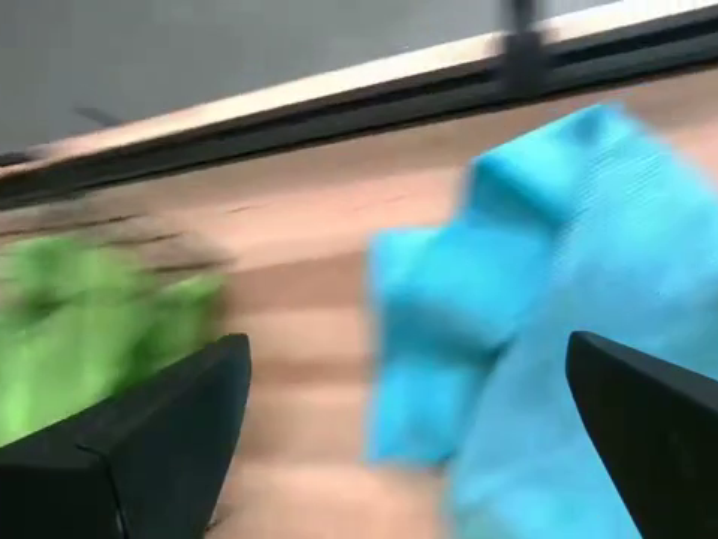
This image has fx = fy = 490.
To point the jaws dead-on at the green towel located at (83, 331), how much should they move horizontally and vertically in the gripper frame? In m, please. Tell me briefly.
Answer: It's 0.156 meters to the left and 0.059 meters down.
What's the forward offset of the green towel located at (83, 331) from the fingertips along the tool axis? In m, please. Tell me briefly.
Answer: About 0.121 meters along the axis.
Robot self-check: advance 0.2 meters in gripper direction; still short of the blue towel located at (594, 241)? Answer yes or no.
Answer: No.
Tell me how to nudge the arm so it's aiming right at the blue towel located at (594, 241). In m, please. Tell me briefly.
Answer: Just 0.075 meters to the right and 0.001 meters up.
